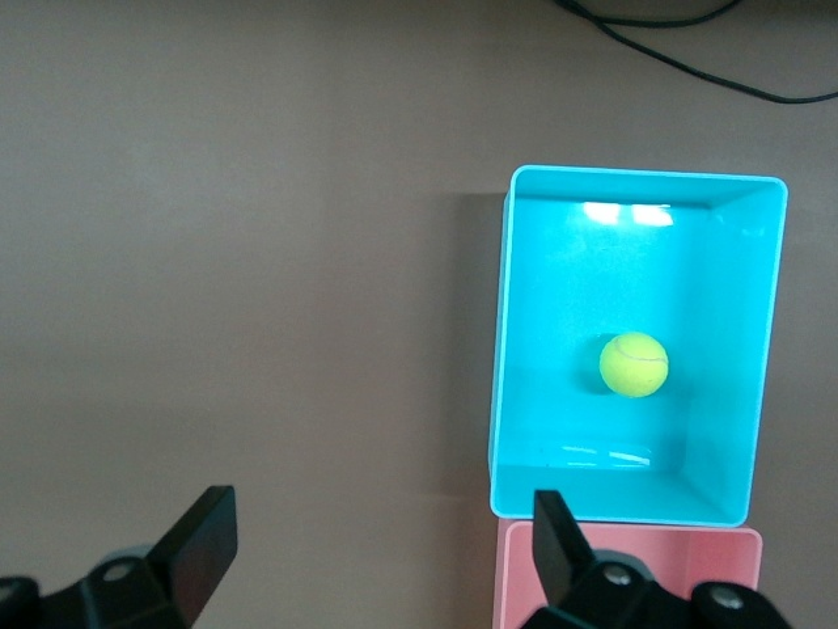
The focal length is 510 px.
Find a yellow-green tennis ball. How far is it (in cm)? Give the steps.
Location: (635, 364)
Endpoints: (599, 364), (669, 364)
Span in pixels = 669 − 599 = 70 px
Physical span ≈ 6.6 cm
Distance = focal length × physical span / span in pixels = 510 × 6.6 / 70 = 48.1 cm
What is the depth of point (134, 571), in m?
0.107
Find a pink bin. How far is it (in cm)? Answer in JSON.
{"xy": [707, 553], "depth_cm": 54.0}
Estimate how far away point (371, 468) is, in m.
0.566
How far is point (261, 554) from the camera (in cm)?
57.6
